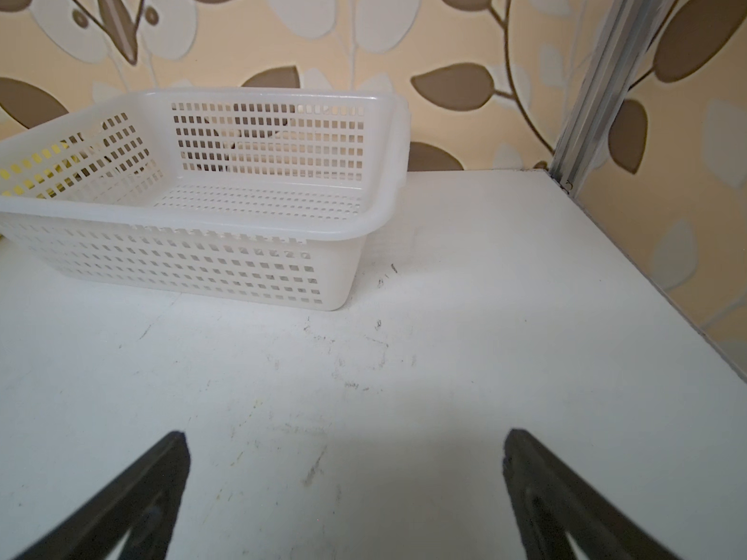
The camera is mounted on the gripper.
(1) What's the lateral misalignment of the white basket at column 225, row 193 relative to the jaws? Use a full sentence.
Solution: The horizontal offset in the image from the tool tip to the white basket at column 225, row 193 is 0.154 m left.
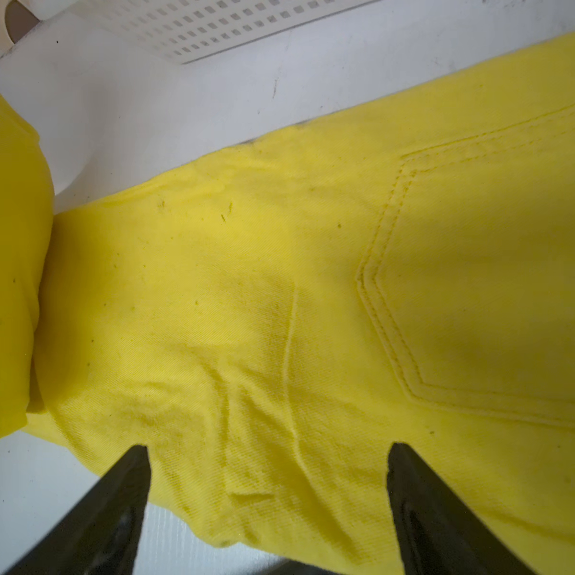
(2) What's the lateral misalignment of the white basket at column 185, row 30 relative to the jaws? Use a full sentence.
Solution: The horizontal offset in the image from the tool tip to the white basket at column 185, row 30 is 0.060 m left.
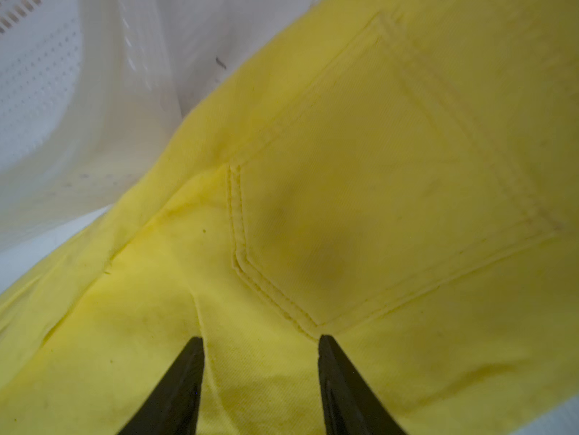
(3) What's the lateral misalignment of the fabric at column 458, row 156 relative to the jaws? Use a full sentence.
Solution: The horizontal offset in the image from the tool tip to the fabric at column 458, row 156 is 0.097 m right.
